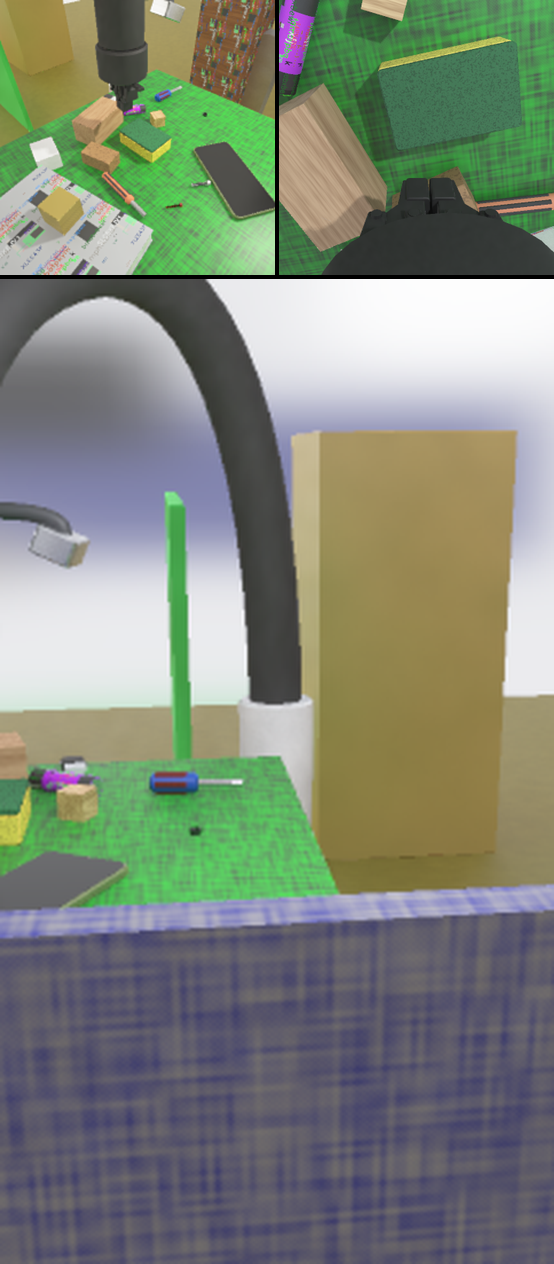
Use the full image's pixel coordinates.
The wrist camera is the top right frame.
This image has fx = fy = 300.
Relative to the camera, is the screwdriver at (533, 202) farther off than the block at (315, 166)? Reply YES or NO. YES.
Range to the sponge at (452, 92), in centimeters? 19.7 cm, roughly.
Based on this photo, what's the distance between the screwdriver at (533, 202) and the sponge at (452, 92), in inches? Roughly 5.1 in.
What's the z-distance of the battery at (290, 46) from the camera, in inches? Looks like 7.6 in.
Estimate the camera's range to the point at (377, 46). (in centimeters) I'd say 21.5 cm.
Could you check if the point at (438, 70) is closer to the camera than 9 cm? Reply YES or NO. NO.
